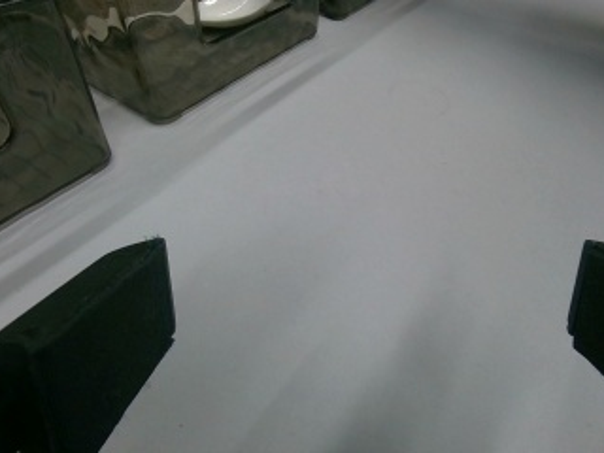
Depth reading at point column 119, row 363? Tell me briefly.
Estimated at 7.1 centimeters.
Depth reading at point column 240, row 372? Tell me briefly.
Estimated at 14.4 centimeters.
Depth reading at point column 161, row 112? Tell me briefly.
Estimated at 21.8 centimeters.
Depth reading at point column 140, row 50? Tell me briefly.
Estimated at 19.1 centimeters.
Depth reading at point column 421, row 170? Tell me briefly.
Estimated at 21.5 centimeters.
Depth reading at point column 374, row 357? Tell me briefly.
Estimated at 14.9 centimeters.
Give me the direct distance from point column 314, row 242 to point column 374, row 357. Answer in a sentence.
It comes to 5.7 centimeters.
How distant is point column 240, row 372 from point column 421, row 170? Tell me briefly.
Approximately 13.7 centimeters.
